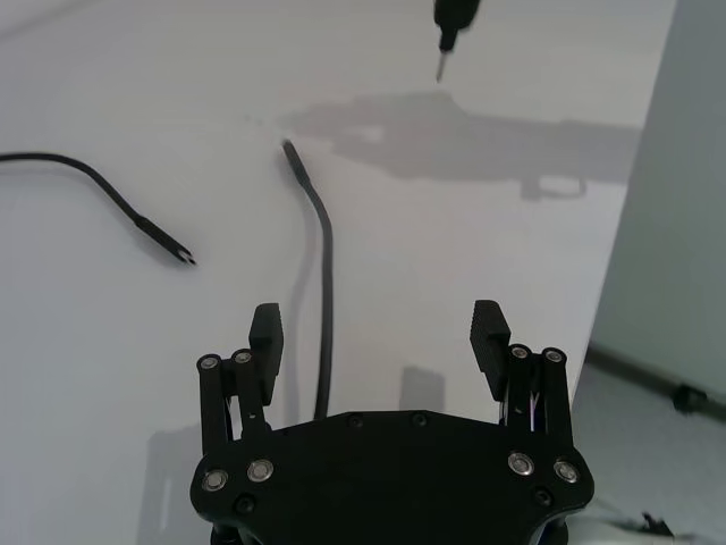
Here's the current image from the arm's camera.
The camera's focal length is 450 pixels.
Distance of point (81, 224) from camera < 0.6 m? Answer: yes
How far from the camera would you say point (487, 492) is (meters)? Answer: roughly 0.096 m
